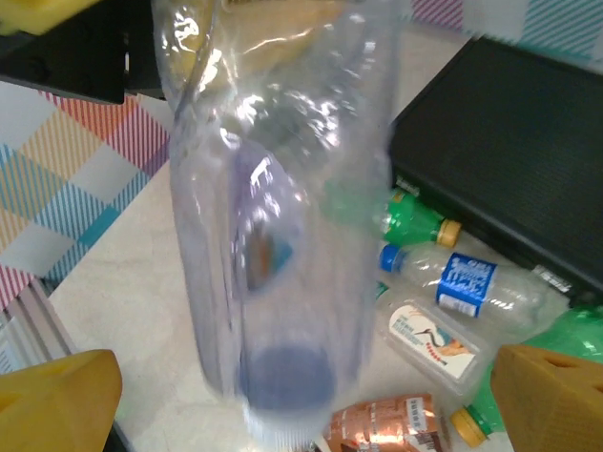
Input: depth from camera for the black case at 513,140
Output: About 38.5 centimetres.
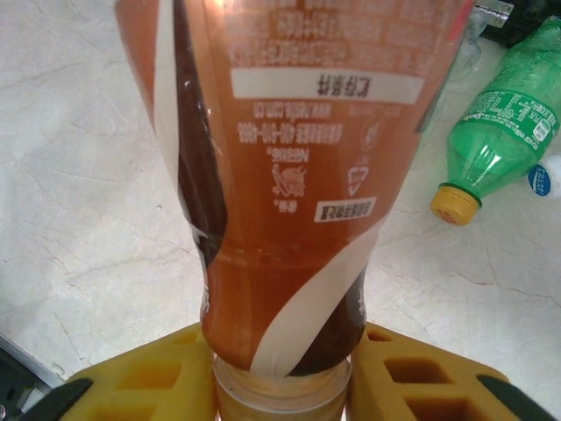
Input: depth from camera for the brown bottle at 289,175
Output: About 5.4 centimetres.
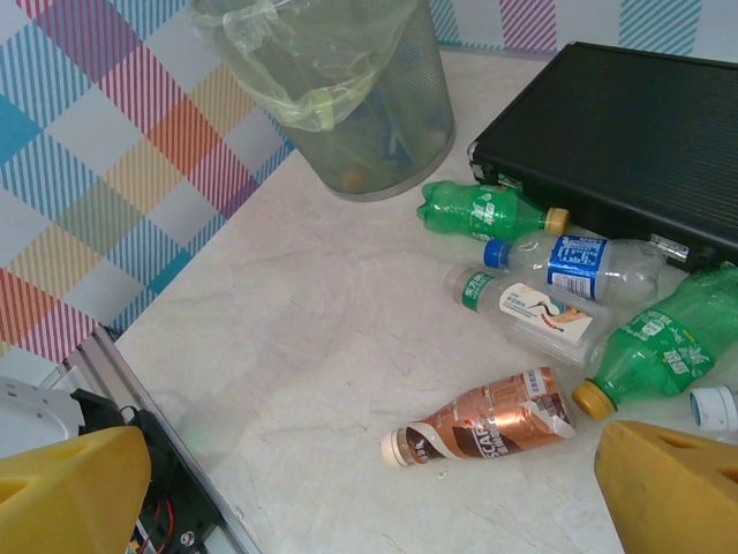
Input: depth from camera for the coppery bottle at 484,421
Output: About 36.0 centimetres.
